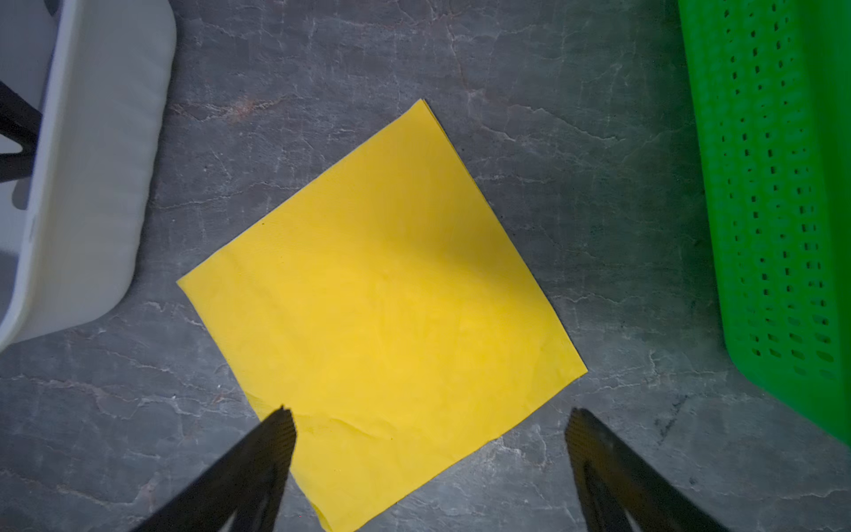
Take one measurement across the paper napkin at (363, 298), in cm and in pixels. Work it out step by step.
Actual size ≈ 19.9 cm
Opposite edges: (298, 192), (463, 458)
Size in the image = √((463 - 298)² + (458 - 192)²) = 313 px
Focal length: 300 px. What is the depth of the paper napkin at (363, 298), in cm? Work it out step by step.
Depth = focal length × actual size / size in the image = 300 × 19.9 / 313 = 19.1 cm
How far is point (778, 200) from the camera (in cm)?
13.6
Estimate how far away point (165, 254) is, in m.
0.207
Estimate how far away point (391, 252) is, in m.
0.198
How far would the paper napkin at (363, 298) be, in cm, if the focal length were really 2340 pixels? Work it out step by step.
Depth = focal length × actual size / size in the image = 2340 × 19.9 / 313 = 148.8 cm
